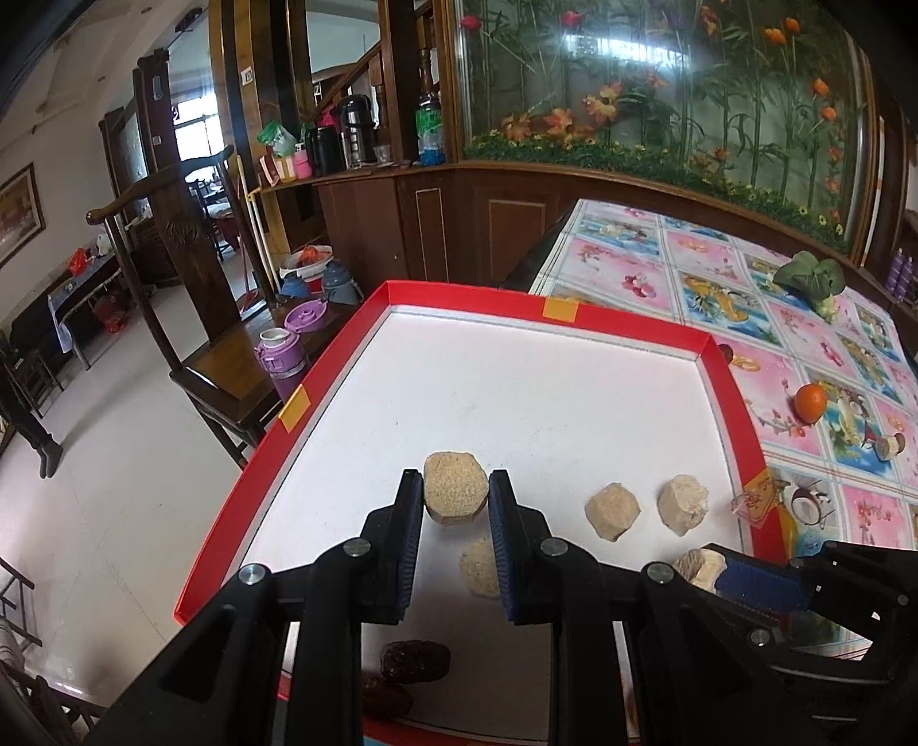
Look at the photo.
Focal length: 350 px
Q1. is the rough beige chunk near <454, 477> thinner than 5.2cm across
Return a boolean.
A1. True

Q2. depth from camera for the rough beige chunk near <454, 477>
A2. Approx. 0.116m.

